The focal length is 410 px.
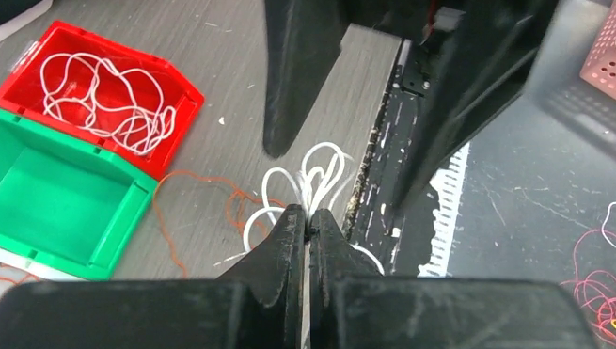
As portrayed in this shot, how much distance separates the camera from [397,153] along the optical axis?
0.551 metres

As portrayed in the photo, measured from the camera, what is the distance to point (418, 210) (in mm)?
524

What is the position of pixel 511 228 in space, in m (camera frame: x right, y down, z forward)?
(0.269, 0.071, 0.535)

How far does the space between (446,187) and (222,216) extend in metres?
0.294

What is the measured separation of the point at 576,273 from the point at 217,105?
51.8 cm

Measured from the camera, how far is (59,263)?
0.379 metres

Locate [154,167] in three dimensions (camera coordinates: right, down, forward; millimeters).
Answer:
(-171, -7, 453)

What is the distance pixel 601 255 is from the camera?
0.540m

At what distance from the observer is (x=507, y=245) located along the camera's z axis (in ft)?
1.726

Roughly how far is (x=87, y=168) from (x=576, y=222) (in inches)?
24.87

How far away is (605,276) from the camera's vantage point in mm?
528

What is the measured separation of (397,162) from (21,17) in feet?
1.726

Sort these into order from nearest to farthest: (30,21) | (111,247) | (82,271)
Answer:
(82,271)
(111,247)
(30,21)

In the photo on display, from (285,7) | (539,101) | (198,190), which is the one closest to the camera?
(285,7)

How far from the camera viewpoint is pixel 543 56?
645mm

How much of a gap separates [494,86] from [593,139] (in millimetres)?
587

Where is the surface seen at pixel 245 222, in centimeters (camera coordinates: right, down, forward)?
(-7.4, 5.7, 48.9)

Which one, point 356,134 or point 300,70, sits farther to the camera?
point 356,134

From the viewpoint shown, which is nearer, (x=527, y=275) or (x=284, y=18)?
(x=284, y=18)

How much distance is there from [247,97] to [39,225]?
0.938ft

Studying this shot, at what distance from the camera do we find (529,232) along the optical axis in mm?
537

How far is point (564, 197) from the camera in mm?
564

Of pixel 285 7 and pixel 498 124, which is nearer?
pixel 285 7
